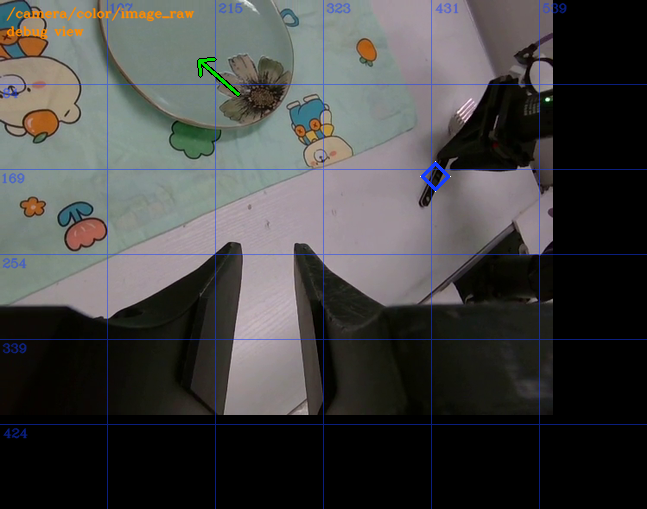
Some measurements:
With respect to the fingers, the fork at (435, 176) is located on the right.
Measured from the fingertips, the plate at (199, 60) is 27.2 cm away.
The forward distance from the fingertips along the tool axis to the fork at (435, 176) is 26.7 cm.
